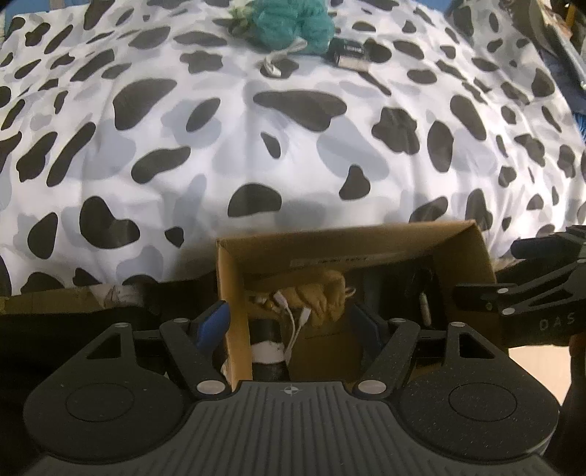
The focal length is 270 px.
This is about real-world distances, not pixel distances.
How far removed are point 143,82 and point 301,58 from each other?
21.9cm

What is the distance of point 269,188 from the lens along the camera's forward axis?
0.252 metres

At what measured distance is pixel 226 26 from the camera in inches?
13.49

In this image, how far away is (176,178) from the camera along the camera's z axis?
9.26 inches

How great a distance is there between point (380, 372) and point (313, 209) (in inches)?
8.18

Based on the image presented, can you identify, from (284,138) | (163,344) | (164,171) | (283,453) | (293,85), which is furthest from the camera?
(293,85)

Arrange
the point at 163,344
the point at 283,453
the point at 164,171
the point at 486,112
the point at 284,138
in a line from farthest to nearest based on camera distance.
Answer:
the point at 486,112 → the point at 284,138 → the point at 164,171 → the point at 163,344 → the point at 283,453

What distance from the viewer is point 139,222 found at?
0.244m

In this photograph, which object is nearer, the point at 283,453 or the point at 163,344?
the point at 283,453

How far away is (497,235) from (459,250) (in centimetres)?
15.3

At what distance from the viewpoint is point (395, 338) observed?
0.085 metres

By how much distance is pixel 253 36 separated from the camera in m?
0.334

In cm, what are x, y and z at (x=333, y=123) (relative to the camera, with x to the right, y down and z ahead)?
(4.7, -13.3, 27.8)

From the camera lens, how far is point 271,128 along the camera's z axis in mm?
262

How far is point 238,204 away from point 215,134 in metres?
0.078

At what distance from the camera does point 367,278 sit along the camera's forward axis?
1.137 ft

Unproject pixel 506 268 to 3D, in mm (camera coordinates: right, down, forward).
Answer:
(362, 40, 352)

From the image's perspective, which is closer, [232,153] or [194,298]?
[232,153]

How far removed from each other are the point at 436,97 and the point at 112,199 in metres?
0.440

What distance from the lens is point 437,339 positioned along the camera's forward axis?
8.4 centimetres

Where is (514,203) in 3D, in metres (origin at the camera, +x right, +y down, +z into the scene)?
(0.342, -0.063, 0.310)

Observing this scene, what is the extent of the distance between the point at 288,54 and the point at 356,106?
0.458 ft

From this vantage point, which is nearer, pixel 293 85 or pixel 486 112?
pixel 293 85
